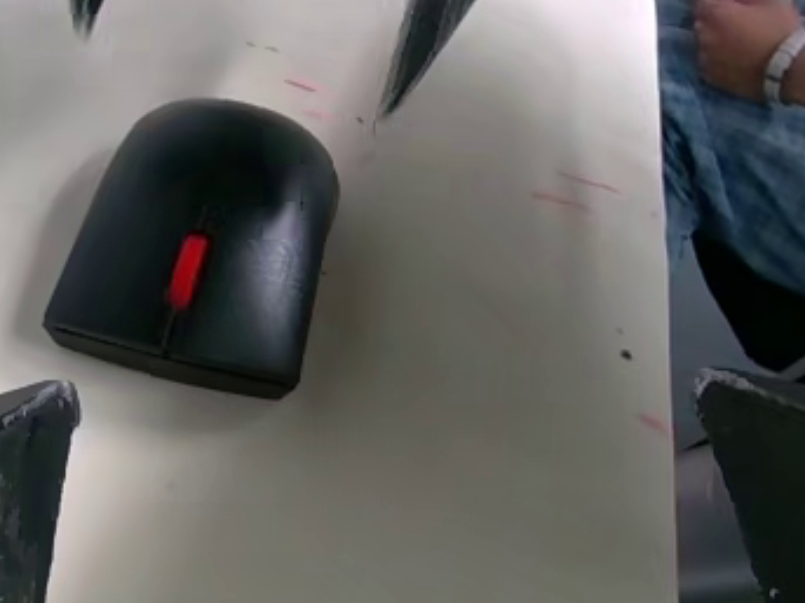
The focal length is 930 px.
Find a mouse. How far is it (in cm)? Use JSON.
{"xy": [188, 280], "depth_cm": 20.0}
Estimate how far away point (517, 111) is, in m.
0.347
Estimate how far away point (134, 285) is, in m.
0.201
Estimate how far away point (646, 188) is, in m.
0.324
